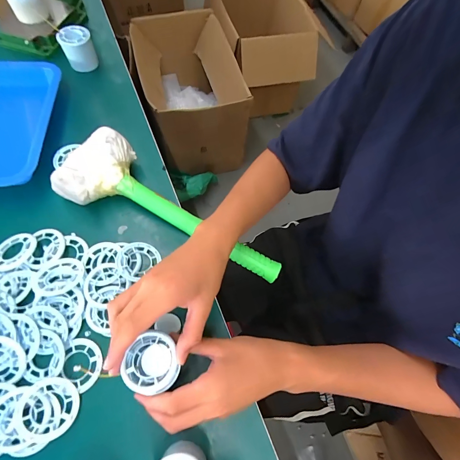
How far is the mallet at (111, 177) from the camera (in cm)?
36.9
